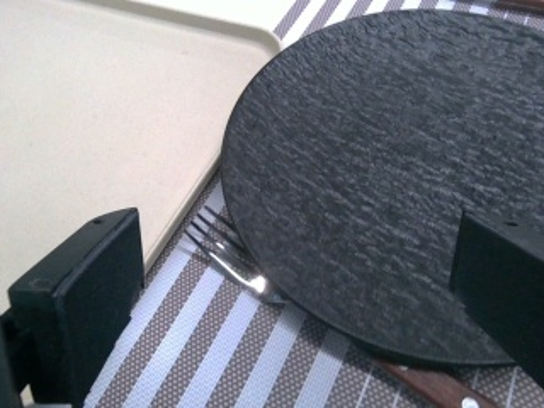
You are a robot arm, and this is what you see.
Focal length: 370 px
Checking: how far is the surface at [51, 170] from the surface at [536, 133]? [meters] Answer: ~0.284m
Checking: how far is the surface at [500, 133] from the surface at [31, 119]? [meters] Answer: ~0.304m
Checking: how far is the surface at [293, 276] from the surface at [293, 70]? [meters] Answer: ~0.130m
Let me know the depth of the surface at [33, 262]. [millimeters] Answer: ~205mm
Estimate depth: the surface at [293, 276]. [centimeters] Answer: ~16.3cm
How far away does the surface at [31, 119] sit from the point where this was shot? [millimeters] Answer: ~264mm
